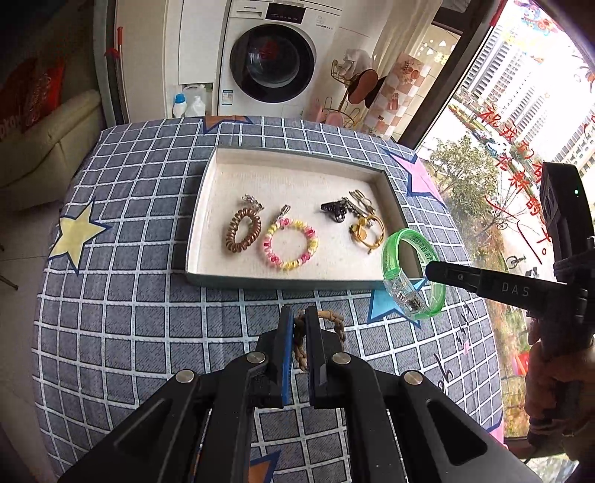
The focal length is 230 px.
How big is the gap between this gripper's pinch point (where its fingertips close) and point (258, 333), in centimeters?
12.1

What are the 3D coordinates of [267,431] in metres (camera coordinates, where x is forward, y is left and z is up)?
(0.181, 0.033, -0.180)

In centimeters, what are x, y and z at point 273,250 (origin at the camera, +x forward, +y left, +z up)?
(27.9, 3.3, 0.4)

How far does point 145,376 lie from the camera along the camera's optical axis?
0.173 metres

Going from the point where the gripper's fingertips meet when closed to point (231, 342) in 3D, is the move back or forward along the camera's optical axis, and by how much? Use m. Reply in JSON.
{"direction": "forward", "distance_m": 0.089}

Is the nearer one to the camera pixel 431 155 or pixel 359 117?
pixel 431 155

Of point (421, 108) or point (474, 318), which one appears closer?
point (474, 318)

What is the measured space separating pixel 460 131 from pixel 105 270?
152.0 centimetres

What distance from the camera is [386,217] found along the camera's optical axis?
0.359 meters

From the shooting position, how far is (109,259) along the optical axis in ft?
0.719

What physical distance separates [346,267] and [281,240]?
9.0 centimetres

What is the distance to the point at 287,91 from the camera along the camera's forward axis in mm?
1020

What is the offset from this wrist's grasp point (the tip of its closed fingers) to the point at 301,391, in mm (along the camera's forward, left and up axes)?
(80, -2, -109)

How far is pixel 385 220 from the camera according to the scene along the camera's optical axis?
0.356 metres

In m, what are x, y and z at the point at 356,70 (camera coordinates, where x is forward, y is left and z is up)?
(0.945, -0.317, 1.027)

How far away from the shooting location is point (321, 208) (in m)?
0.322

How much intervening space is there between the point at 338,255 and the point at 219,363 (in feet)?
0.645

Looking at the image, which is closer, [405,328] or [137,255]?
[137,255]

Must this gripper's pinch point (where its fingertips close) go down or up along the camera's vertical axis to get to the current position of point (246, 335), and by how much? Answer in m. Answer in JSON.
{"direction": "down", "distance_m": 0.051}

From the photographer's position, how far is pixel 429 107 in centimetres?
90.0

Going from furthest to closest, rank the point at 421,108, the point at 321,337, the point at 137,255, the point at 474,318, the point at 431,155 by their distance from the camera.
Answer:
the point at 431,155 > the point at 421,108 > the point at 474,318 > the point at 137,255 > the point at 321,337

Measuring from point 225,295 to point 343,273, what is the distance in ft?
0.483

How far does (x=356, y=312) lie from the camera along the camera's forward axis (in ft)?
0.884

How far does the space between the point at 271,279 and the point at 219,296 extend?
0.211 ft

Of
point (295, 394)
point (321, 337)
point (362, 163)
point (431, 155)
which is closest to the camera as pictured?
point (321, 337)

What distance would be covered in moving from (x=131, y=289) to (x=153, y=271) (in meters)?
0.037

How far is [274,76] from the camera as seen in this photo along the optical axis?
0.976 metres
